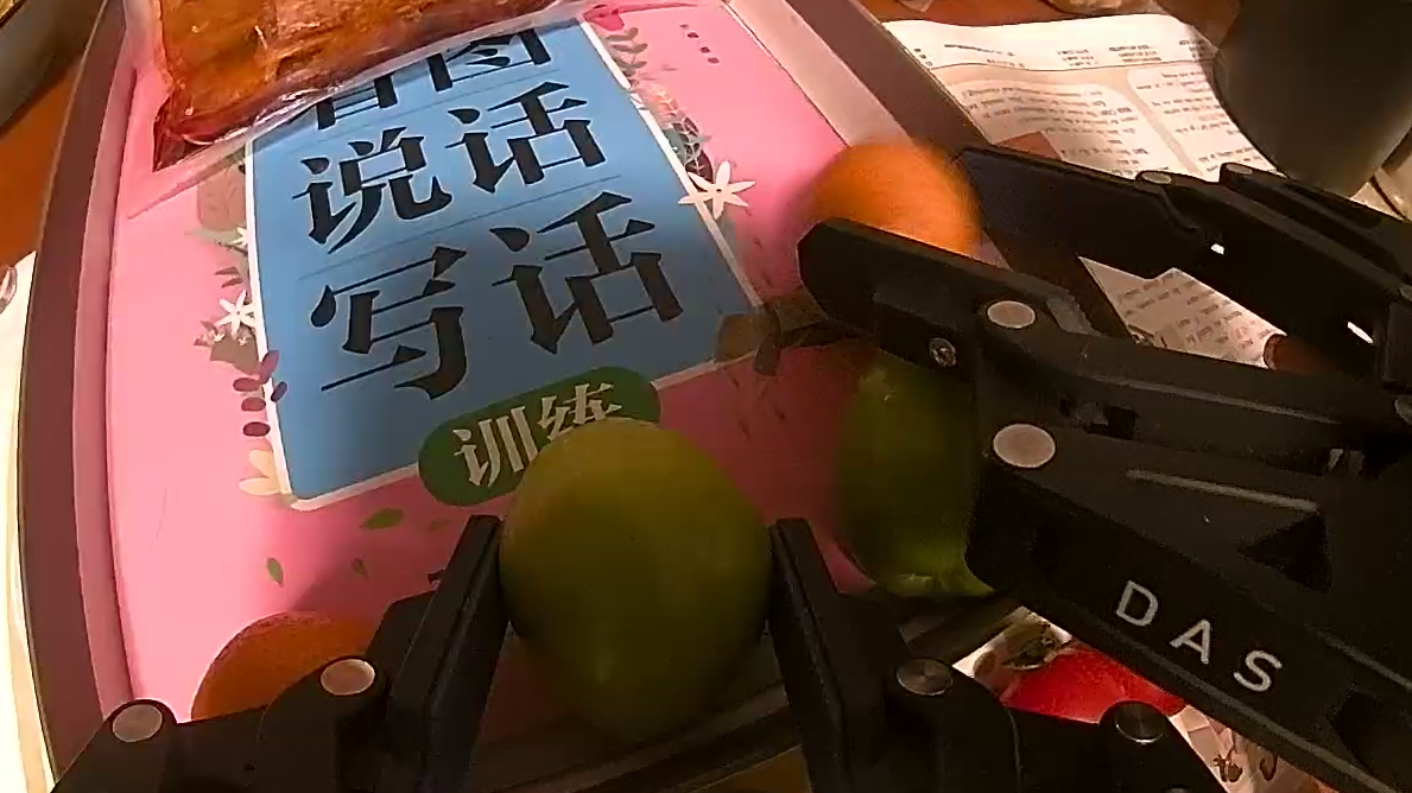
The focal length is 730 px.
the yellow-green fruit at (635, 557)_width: 3.8 cm
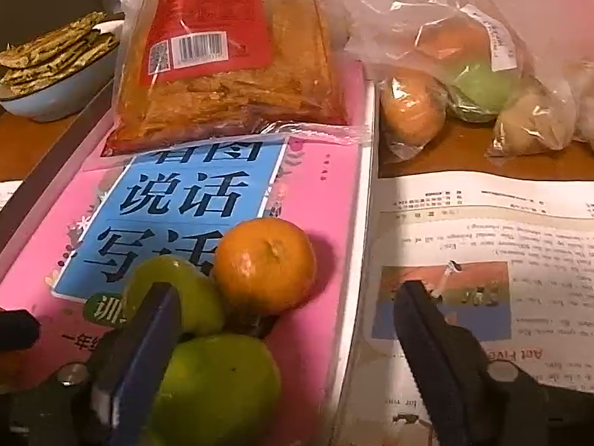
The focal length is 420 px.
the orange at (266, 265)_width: 4.2 cm
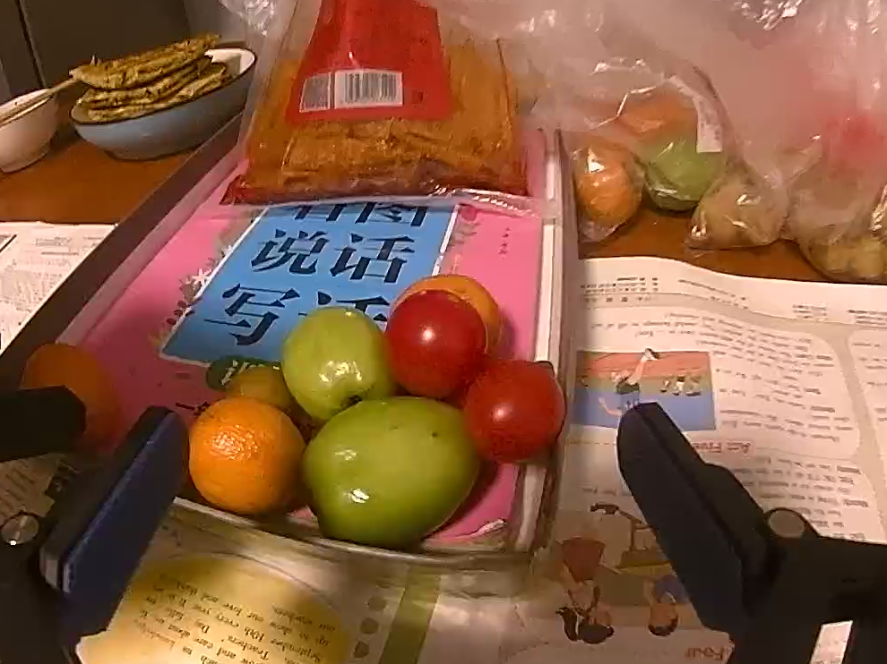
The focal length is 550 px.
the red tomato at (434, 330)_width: 3.0 cm
